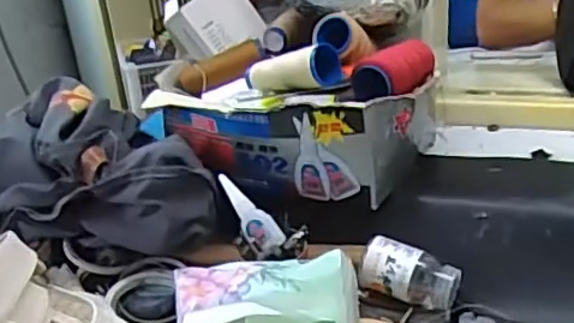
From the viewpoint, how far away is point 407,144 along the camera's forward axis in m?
0.76

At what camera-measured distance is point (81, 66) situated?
228.4cm

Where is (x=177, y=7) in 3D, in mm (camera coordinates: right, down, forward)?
(-129, -181, 819)

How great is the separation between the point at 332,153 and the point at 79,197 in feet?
0.82

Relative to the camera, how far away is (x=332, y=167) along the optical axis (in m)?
0.68

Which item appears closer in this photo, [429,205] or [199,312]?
[199,312]

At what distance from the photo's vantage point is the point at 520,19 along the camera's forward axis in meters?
1.20

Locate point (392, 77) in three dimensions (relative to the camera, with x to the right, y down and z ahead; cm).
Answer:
(10.0, -8.0, 66.5)

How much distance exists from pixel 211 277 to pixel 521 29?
0.85 m

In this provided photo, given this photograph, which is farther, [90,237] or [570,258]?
[90,237]

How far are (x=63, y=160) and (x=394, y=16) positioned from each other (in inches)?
15.50

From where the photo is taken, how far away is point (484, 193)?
0.71 meters

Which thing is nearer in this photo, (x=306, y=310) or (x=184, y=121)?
(x=306, y=310)

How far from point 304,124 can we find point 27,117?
368 millimetres

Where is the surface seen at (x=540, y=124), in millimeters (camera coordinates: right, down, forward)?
(298, -44, 824)

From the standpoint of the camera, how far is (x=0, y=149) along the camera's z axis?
2.544ft

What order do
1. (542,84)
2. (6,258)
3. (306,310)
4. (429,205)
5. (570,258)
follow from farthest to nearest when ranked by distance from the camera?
(542,84) → (429,205) → (570,258) → (306,310) → (6,258)

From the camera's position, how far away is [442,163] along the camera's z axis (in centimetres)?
77.6

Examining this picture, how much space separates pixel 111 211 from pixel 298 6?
0.33 metres

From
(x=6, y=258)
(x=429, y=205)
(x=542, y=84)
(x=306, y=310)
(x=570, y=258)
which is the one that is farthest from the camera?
(x=542, y=84)

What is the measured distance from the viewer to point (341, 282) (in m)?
0.57

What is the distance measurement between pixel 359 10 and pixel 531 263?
338 mm

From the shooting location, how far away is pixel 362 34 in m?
0.78
